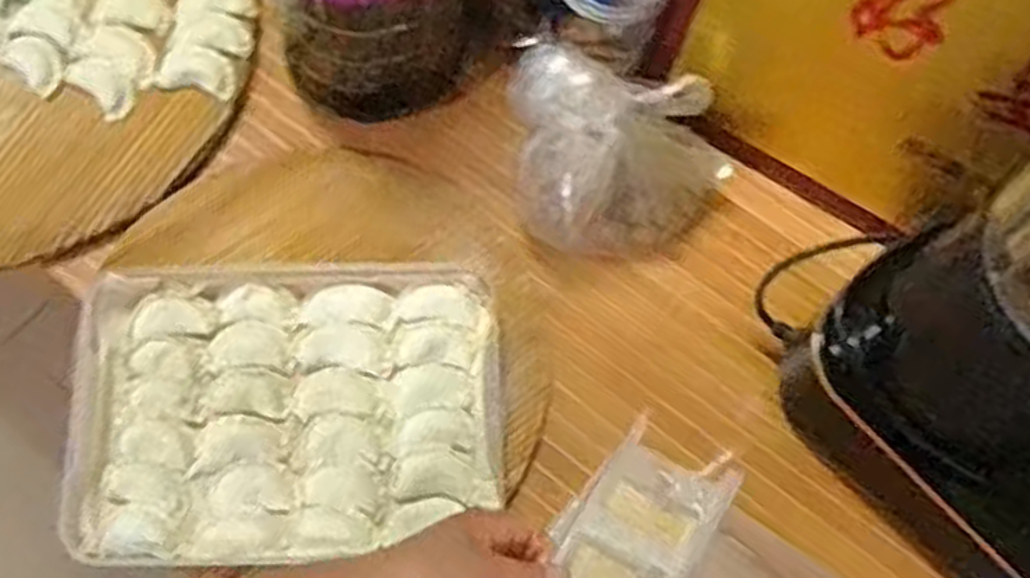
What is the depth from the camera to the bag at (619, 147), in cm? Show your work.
Edge pixels: (518, 167), (733, 167)
Physical size parallel to the image plane ≈ 16.0 cm
Size in the image = 733 - 518 = 215 px
Focal length ≈ 950 px
Distance = focal length × physical size / size in the image = 950 × 16.0 / 215 = 70.7 cm
